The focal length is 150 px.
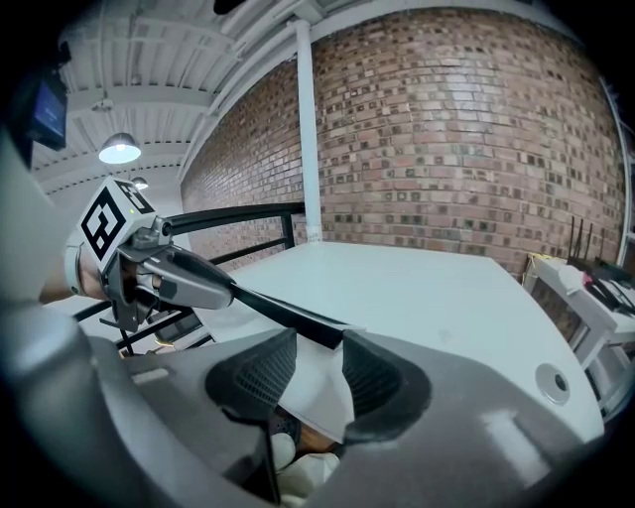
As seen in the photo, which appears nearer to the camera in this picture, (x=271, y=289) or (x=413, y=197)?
(x=271, y=289)

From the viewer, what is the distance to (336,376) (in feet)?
0.45

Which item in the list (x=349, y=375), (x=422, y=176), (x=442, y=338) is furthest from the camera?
(x=422, y=176)

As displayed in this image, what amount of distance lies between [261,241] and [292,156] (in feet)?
2.84

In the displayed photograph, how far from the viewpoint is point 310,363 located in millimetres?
152

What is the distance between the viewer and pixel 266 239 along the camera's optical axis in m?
1.43

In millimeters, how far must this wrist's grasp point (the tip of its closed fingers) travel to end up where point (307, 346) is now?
90

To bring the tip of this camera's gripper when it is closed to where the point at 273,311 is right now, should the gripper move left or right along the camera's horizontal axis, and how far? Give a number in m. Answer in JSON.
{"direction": "left", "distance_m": 0.038}

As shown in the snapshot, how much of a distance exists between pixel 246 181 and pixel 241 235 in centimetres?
64.2

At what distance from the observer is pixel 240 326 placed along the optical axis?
0.21 metres

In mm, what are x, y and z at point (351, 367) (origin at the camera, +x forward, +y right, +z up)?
(93, 23, -80)

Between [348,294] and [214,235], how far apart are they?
2.68 m

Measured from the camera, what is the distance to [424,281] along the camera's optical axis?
306mm

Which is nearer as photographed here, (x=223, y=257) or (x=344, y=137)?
(x=223, y=257)

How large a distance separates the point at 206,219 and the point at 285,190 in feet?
2.34

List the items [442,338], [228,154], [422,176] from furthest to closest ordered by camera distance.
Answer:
[228,154]
[422,176]
[442,338]

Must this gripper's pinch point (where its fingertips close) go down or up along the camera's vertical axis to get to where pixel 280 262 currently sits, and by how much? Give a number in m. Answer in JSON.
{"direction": "up", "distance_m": 0.032}

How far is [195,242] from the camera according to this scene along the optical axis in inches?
125.64

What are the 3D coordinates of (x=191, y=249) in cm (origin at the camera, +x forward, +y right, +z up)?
(371.9, -379.7, 19.9)

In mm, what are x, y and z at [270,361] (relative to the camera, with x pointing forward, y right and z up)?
(76, -29, -62)

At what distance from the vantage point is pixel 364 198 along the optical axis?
31.85 inches

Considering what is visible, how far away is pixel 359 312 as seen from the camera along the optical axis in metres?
0.24

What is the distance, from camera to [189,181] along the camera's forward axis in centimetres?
259.8

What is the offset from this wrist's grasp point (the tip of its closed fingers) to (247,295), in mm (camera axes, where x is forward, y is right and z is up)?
(53, -75, 9)

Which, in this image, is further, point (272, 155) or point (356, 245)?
point (272, 155)

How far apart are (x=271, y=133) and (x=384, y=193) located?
1053 mm

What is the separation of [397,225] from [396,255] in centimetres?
35.0
